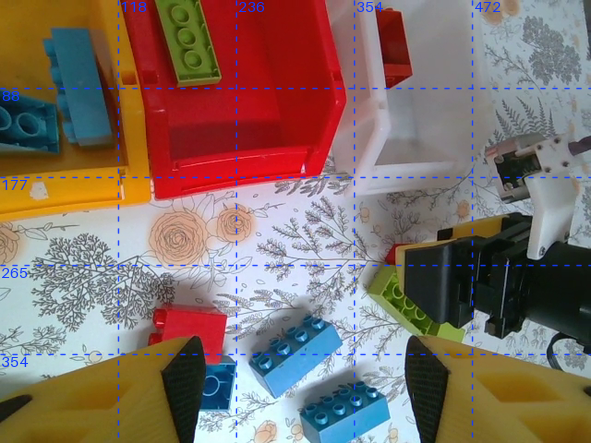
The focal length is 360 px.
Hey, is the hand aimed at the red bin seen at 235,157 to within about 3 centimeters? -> no
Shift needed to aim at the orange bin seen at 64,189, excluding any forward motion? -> 12.9 centimeters left, 0.3 centimeters up
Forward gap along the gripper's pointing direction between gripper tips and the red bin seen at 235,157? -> 15.5 centimeters
